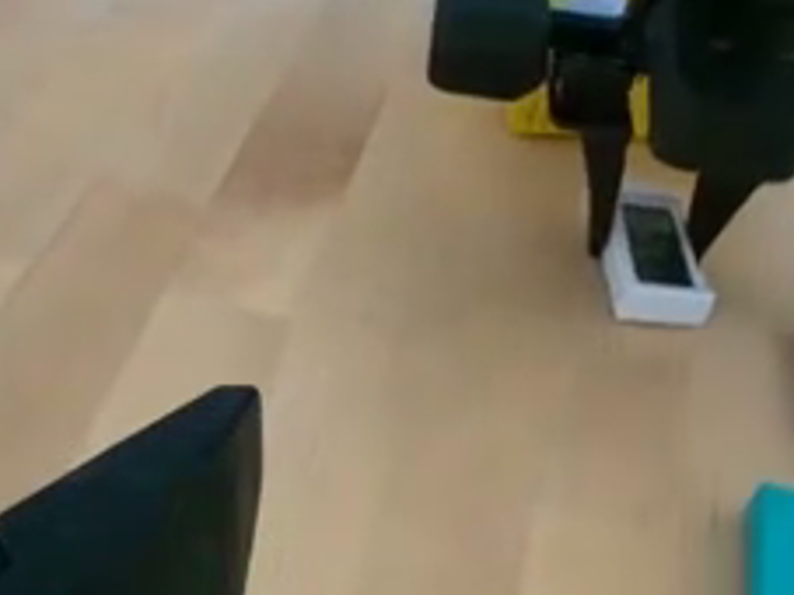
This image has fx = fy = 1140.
The small white block at (652, 278) width? Answer in inches.
1.4
Find the distance between the small white block at (652, 278) and the camera. Answer in inches.
16.7
